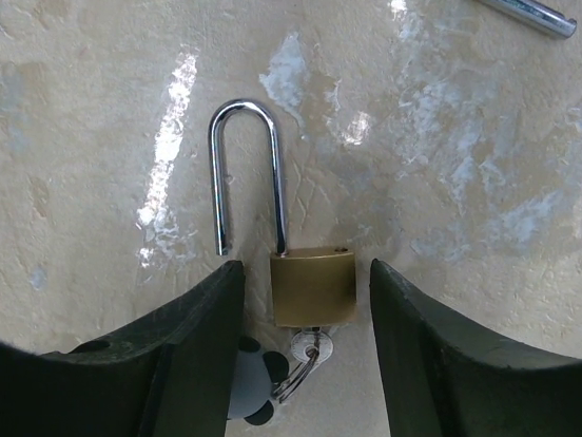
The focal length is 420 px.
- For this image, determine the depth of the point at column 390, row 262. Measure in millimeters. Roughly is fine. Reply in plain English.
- The depth at the point at column 390, row 262 is 153 mm.
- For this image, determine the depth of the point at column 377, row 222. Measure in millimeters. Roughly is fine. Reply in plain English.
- The depth at the point at column 377, row 222 is 150 mm.
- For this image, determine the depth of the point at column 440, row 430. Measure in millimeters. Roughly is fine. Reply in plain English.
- The depth at the point at column 440, row 430 is 67 mm.
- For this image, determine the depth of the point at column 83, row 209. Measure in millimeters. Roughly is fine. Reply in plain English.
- The depth at the point at column 83, row 209 is 149 mm.
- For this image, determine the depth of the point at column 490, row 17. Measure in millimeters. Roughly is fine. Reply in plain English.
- The depth at the point at column 490, row 17 is 133 mm.
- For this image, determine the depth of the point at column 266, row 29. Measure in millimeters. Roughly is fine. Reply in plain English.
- The depth at the point at column 266, row 29 is 134 mm.
